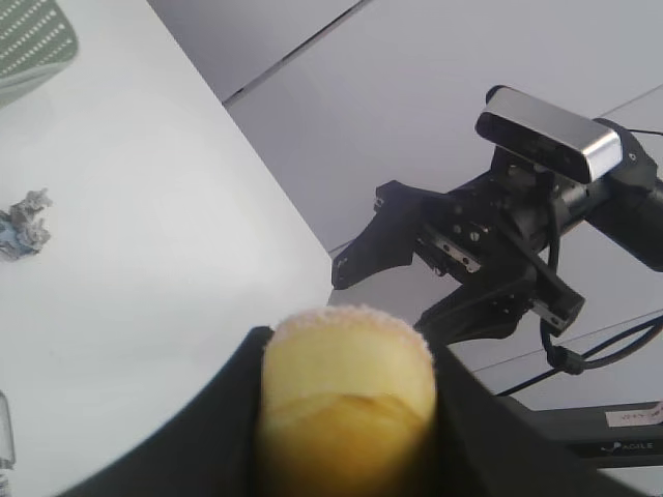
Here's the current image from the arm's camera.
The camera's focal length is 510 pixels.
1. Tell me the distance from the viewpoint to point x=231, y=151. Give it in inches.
27.0 in.
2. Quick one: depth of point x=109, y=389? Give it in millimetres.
384 mm.
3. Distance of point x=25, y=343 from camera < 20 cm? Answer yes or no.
No.
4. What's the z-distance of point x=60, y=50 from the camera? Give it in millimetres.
390 mm.
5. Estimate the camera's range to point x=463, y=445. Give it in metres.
0.074 m.
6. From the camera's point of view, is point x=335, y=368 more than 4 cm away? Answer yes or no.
Yes.
